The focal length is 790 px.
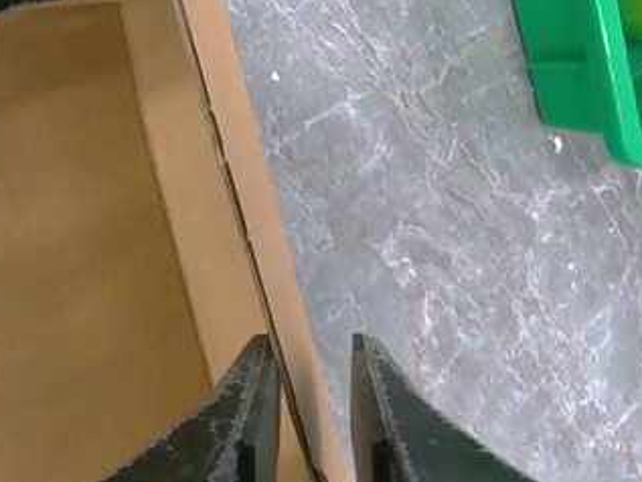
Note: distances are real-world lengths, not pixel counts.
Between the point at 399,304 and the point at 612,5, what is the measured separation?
15.0 centimetres

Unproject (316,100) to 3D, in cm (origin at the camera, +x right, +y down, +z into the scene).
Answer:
(-0.2, -5.6, 31.5)

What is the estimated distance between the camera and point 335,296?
0.335 m

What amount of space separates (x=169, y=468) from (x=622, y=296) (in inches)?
15.29

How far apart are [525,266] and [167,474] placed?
326 millimetres

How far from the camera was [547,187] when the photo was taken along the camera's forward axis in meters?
0.386

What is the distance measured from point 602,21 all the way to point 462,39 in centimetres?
6.4

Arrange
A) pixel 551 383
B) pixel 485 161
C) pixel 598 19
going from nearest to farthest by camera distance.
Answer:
pixel 598 19
pixel 485 161
pixel 551 383

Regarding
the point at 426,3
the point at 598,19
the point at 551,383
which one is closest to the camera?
the point at 598,19

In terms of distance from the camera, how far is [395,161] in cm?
33.9

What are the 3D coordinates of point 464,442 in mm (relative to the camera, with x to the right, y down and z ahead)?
(17, 24, 93)

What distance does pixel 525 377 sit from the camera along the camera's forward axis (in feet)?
1.314

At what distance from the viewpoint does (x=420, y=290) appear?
0.357 m

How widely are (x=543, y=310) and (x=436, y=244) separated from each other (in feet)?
0.267

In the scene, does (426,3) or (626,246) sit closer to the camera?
(426,3)

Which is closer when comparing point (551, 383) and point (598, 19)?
point (598, 19)

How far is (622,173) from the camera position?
413 mm

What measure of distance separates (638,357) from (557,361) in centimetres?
6.6

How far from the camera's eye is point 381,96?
1.085 feet

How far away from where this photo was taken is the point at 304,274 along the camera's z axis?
32.5 cm

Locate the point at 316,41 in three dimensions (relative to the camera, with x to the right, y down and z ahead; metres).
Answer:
(-0.002, -0.078, 0.311)

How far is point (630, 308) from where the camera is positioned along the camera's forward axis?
434mm

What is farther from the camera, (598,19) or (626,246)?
(626,246)
